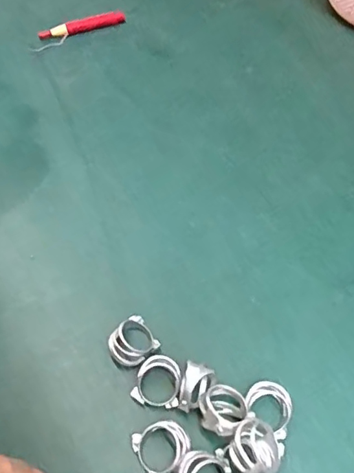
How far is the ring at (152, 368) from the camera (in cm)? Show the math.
Opposite edges: (156, 354), (156, 408)
Actual span across the view ≈ 2.8 cm
Span in the image = 408 − 354 = 54 px
Focal length ≈ 490 px
Depth = focal length × actual span ÷ span in the image = 490 × 2.8 ÷ 54 = 25.4 cm
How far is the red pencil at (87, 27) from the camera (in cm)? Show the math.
Opposite edges: (38, 36), (124, 15)
Actual span across the view ≈ 7.5 cm
Span in the image = √((124 − 38)² + (36 − 15)²) = 89 px
Depth = focal length × actual span ÷ span in the image = 490 × 7.5 ÷ 89 = 41.3 cm
